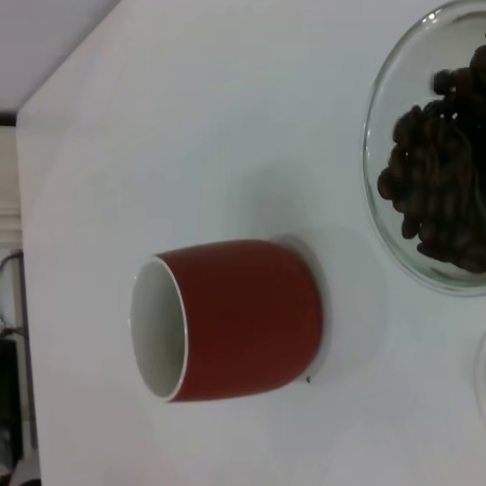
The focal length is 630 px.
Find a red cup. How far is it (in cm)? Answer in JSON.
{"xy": [225, 316], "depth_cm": 32.9}
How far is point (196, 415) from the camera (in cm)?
50.9
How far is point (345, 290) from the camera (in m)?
0.357
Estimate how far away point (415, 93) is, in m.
0.216
